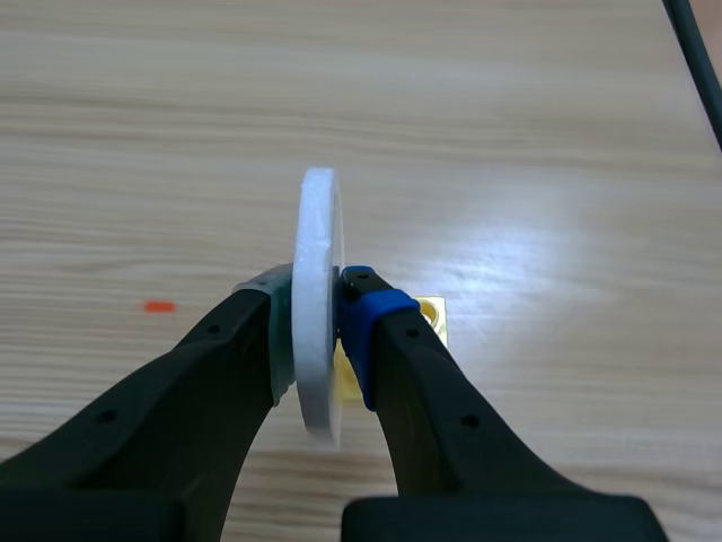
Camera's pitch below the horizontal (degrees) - 65°
